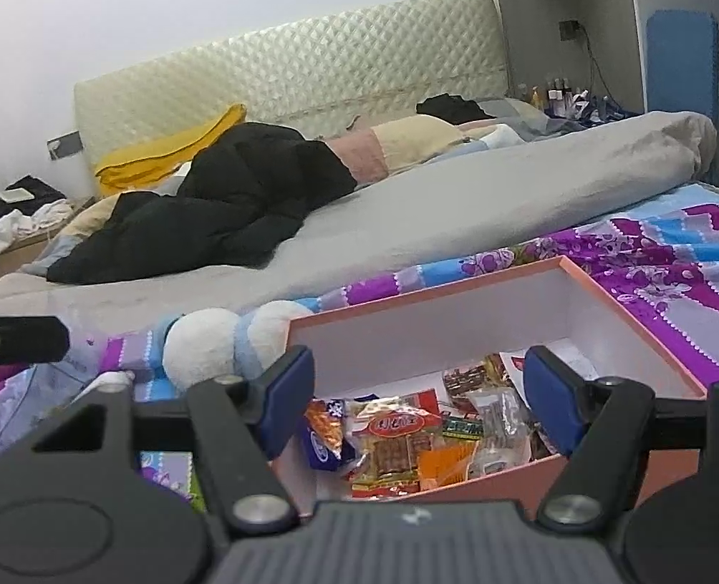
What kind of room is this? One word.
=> Bedroom
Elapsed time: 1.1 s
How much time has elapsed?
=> The elapsed time is 1.1 s.
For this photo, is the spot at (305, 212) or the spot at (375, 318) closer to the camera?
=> the spot at (375, 318)
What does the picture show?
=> A gripper's two jaws are in front of an open box of packaged items, with a bed behind it.
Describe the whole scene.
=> A pink-edged open box holding colourful packets sits in front of a black gripper with blue pads. Behind it is a bed with a quilted headboard, a rumpled black item, a yellow item and patterned bedding. Small bottles stand in the background at the right.
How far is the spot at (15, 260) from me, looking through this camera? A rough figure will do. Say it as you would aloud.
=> one hundred seventy-four centimetres
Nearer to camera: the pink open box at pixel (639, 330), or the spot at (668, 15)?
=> the pink open box at pixel (639, 330)
